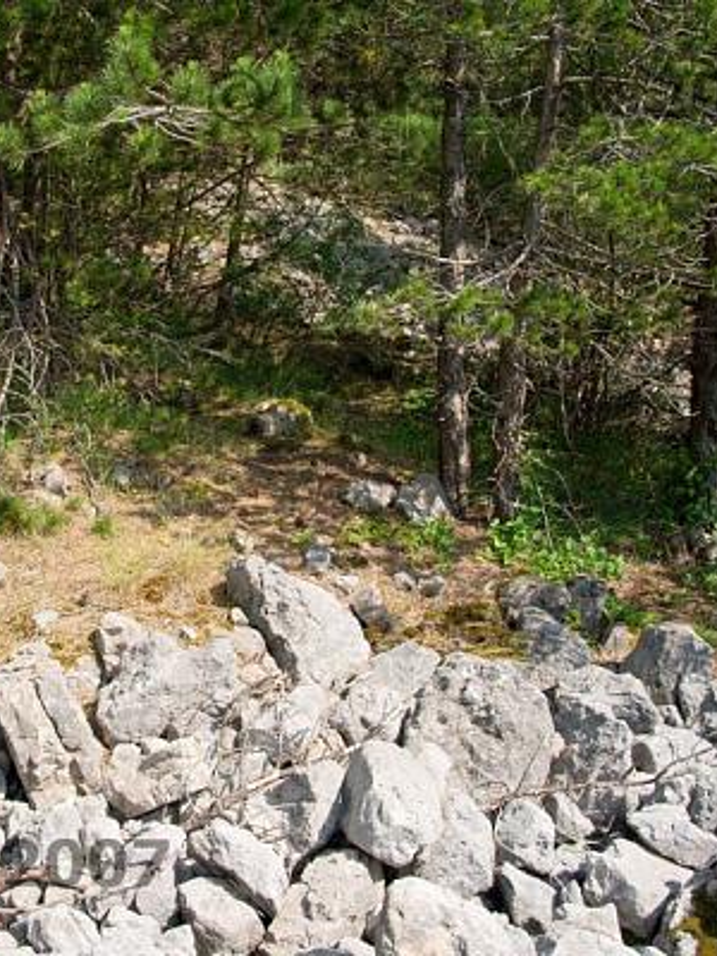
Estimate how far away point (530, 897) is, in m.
5.05
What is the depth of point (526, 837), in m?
5.31
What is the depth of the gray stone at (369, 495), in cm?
771.9
